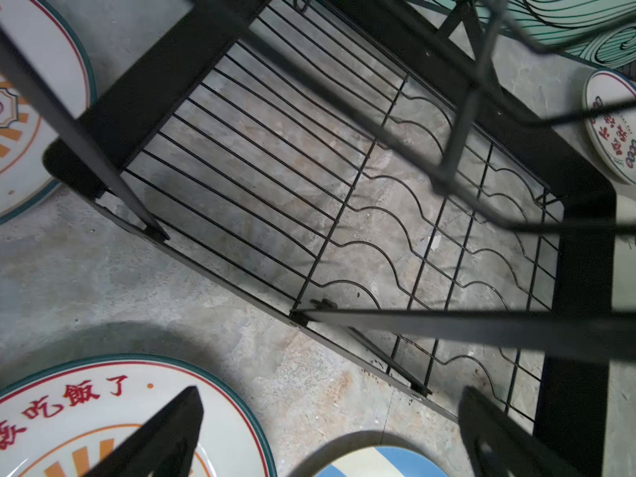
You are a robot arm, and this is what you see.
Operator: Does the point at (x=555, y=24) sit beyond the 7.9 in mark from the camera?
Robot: yes
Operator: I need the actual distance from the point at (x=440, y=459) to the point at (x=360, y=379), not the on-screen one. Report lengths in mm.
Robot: 101 mm
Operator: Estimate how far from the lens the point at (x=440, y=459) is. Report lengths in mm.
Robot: 229 mm
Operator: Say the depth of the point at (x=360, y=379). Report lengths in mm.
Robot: 226 mm
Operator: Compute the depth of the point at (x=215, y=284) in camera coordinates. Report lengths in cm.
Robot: 21.2 cm
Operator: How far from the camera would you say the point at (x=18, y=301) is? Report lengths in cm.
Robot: 18.0 cm
